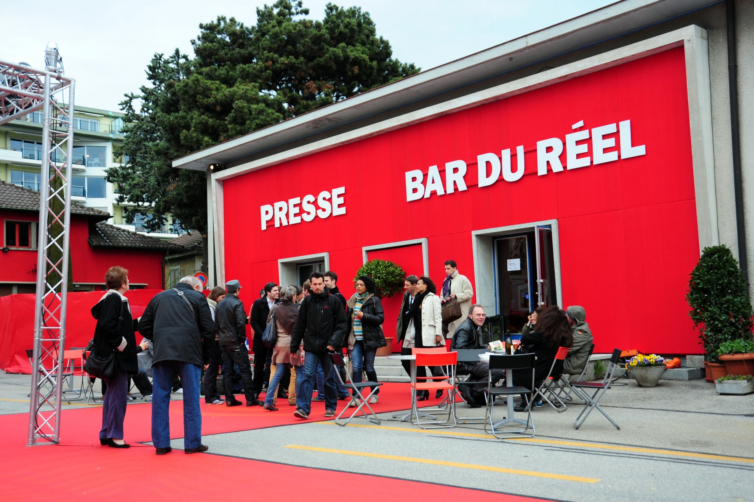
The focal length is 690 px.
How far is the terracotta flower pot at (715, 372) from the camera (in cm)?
980.5
